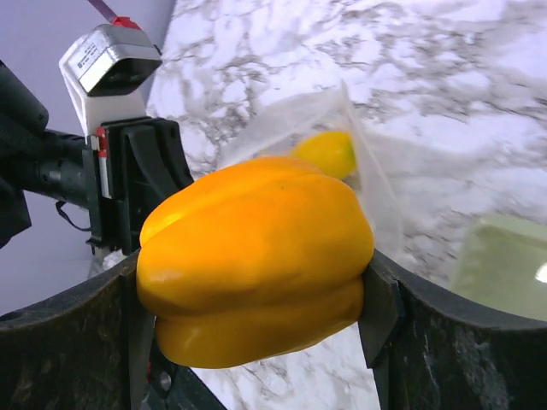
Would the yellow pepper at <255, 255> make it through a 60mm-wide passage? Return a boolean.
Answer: false
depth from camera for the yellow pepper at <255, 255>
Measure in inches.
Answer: Looking through the camera, the yellow pepper at <255, 255> is about 4in away.
